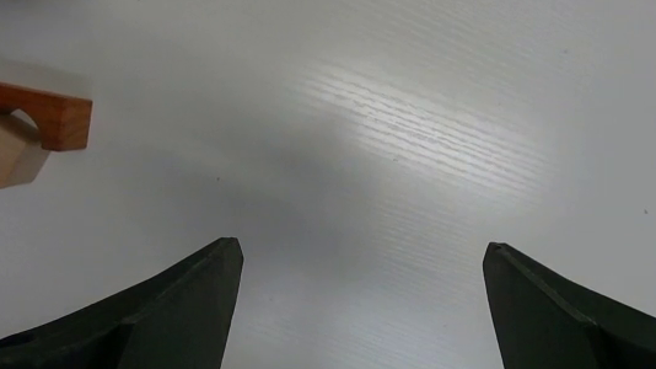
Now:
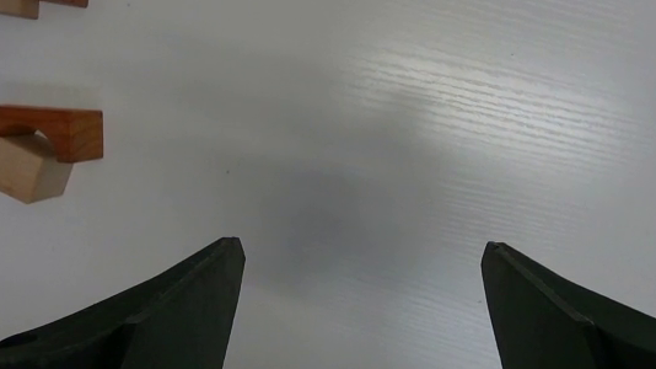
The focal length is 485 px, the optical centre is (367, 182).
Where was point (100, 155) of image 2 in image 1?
[83, 146]
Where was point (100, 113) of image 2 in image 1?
[90, 103]
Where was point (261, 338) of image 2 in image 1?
[228, 348]
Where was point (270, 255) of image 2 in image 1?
[250, 265]
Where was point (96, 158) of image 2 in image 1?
[79, 148]
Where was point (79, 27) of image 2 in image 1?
[80, 12]
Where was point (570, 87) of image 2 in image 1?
[546, 141]
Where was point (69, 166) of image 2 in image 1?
[46, 154]
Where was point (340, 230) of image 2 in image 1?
[323, 248]
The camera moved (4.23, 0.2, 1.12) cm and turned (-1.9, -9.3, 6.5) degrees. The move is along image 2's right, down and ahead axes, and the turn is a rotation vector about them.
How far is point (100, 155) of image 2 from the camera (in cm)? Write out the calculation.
Match in image 1: (83, 146)
Lens distortion: small
With the camera's turn undone = (83, 146) rotated by (1.9, 9.3, -6.5) degrees = (177, 159)
Parallax in x = 177 - 100 = 77 px
Pixels from centre = 177 - 367 = -190 px
Depth = (focal length * move right - pixels from centre * move ahead) / parallax = (485 * 4.23 - (-190) * 1.12) / 77 = (2051.55 - (-212.8)) / 77 = 2264.35 / 77 = 29.4 cm
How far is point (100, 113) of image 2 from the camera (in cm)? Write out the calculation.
Match in image 1: (90, 103)
Lens distortion: small
With the camera's turn undone = (90, 103) rotated by (1.9, 9.3, -6.5) degrees = (178, 118)
Parallax in x = 178 - 100 = 78 px
Pixels from centre = 178 - 367 = -189 px
Depth = (focal length * move right - pixels from centre * move ahead) / parallax = (485 * 4.23 - (-189) * 1.12) / 78 = (2051.55 - (-211.68)) / 78 = 2263.23 / 78 = 29.0 cm
